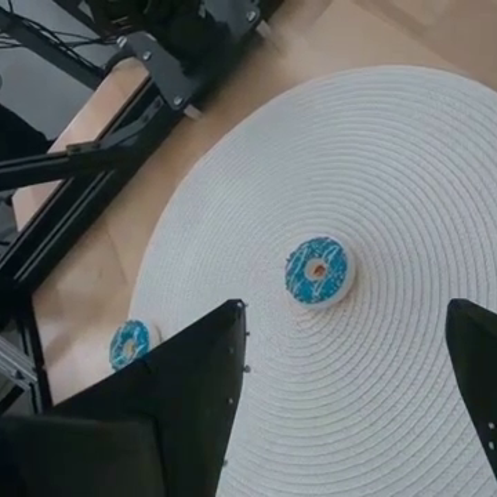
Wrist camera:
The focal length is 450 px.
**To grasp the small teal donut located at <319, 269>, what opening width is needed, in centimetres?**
That'd be about 4.7 cm.

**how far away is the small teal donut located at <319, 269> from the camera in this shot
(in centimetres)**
Around 29.6 cm.

